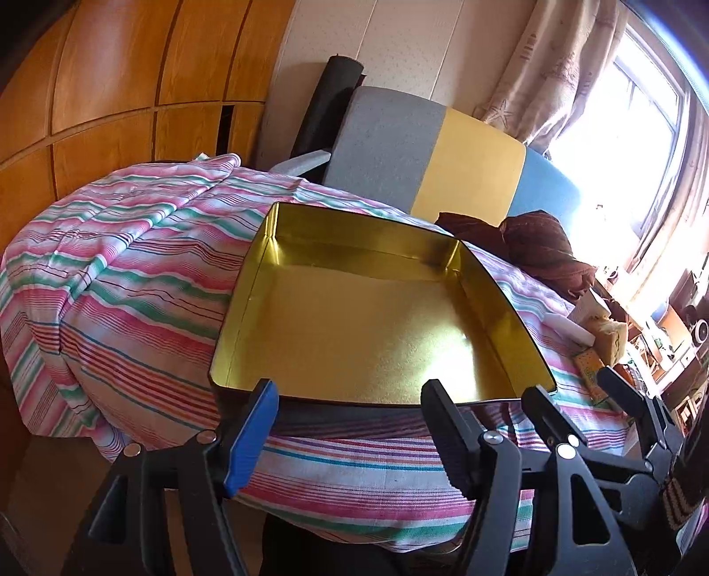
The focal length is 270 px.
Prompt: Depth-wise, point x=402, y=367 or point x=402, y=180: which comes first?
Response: Point x=402, y=367.

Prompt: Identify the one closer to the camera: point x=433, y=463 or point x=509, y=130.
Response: Point x=433, y=463.

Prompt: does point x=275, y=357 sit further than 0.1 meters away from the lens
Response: Yes.

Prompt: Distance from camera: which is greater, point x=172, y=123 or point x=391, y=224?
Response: Point x=172, y=123.

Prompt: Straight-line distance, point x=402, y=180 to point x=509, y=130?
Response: 0.620 meters.

